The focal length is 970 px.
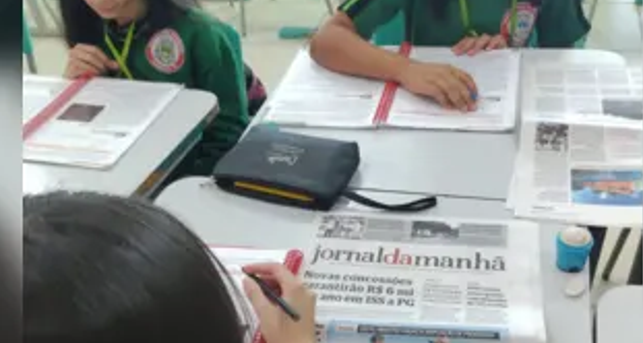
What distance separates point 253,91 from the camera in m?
2.00

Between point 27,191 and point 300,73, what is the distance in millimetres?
1361

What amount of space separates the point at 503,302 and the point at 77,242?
0.57 m

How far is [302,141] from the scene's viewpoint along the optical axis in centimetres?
125

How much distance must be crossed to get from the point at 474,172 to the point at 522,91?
11.2 inches

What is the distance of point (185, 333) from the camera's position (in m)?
0.57

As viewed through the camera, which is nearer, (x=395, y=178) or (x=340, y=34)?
(x=395, y=178)

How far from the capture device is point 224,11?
156 inches

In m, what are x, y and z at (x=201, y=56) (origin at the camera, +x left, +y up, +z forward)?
(0.21, 0.20, 1.73)

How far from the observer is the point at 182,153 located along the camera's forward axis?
1.42 meters

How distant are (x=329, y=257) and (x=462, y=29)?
0.85m

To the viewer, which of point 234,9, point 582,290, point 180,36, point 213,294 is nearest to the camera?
point 213,294

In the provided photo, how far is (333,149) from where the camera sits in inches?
48.1

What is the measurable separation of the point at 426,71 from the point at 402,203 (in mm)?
364

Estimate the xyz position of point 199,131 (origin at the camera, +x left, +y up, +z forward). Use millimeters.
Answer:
(182, 60, 1466)

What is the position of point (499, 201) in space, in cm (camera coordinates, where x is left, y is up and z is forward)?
(-21, -4, 116)

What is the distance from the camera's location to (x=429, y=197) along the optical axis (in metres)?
1.16

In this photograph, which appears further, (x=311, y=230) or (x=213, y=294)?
(x=311, y=230)

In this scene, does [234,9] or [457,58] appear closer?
[457,58]

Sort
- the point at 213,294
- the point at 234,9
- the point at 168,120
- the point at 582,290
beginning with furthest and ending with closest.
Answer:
the point at 234,9 > the point at 168,120 > the point at 582,290 > the point at 213,294

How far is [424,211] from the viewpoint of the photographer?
1.13 m

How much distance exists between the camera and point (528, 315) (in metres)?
0.92

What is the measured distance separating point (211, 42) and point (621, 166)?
2.67 feet
